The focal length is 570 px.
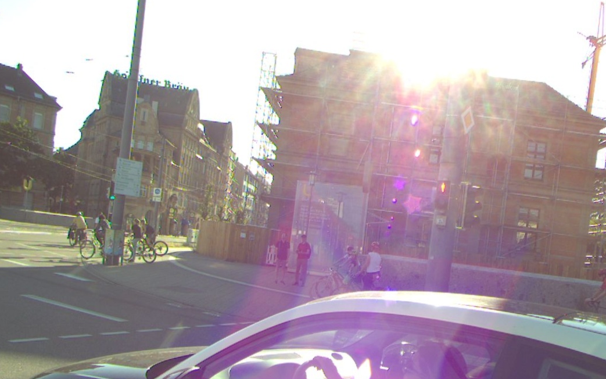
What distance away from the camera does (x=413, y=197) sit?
112 feet

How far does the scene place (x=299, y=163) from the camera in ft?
115

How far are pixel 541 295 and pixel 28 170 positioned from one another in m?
73.5

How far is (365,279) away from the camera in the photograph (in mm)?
14121

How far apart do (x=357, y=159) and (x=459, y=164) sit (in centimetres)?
2487

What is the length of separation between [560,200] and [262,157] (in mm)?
17915

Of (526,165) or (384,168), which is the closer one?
(384,168)

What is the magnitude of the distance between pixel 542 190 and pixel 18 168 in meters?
65.9

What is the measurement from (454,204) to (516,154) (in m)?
26.3

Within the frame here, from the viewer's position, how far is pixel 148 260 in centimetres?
2432

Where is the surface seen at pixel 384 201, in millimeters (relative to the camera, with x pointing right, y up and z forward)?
(4979, -693, 34567)

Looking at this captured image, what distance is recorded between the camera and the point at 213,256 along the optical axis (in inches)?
1324

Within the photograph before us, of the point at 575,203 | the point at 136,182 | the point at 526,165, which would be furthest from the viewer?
the point at 526,165

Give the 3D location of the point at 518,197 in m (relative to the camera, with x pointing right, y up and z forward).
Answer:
(13.44, -0.42, 34.46)

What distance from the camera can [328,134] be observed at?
1372 inches

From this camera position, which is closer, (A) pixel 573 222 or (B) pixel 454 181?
(B) pixel 454 181

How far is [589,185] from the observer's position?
34.1 metres

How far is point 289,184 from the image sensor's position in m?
36.0

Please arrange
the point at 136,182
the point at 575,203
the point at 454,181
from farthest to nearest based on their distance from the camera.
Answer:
the point at 575,203, the point at 136,182, the point at 454,181

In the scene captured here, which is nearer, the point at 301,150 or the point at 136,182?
the point at 136,182

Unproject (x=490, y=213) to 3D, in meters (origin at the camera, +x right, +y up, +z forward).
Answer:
(11.67, -1.35, 34.54)

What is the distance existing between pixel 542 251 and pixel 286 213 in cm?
1611

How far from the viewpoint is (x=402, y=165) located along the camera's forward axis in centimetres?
3462
